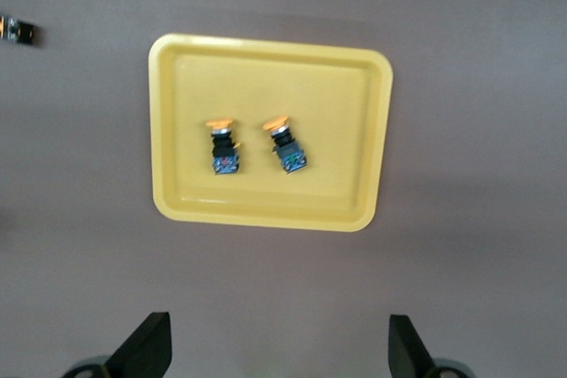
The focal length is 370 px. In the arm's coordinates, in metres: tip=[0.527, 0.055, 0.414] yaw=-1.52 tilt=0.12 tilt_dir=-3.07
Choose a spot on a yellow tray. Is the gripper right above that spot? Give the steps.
Yellow tray: pixel (332, 90)
Spot straight below the gripper: (297, 165)
Gap right in the picture ≈ 0.052 m
Gap up in the picture ≈ 0.105 m
Picture right, in the arm's axes = (cos(yaw), sin(yaw)) = (cos(-1.52), sin(-1.52)) = (0.051, -0.999)
Picture up, in the arm's axes = (-sin(yaw), cos(yaw)) = (0.999, 0.051)
Move = gap right * picture right + gap up * picture up = 0.052 * (0.051, -0.999) + 0.105 * (0.999, 0.051) = (0.108, -0.047) m
Goal = tip + move = (0.527, 0.055) + (0.108, -0.047) = (0.635, 0.008) m
Length of the move = sqrt(0.108^2 + (-0.047)^2) = 0.118 m
Lined up (within 0.02 m)? 0.118 >= 0.02, so no
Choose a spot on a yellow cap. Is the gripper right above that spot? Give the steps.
Yellow cap: pixel (275, 124)
Spot straight below the gripper: (297, 165)
Gap right in the picture ≈ -0.031 m
Gap up in the picture ≈ 0.060 m
Picture right, in the arm's axes = (cos(yaw), sin(yaw)) = (cos(-1.52), sin(-1.52)) = (0.051, -0.999)
Picture up, in the arm's axes = (-sin(yaw), cos(yaw)) = (0.999, 0.051)
Move = gap right * picture right + gap up * picture up = -0.031 * (0.051, -0.999) + 0.060 * (0.999, 0.051) = (0.058, 0.034) m
Goal = tip + move = (0.527, 0.055) + (0.058, 0.034) = (0.585, 0.089) m
Length of the move = sqrt(0.058^2 + 0.034^2) = 0.067 m
Lined up (within 0.02 m)? 0.067 >= 0.02, so no
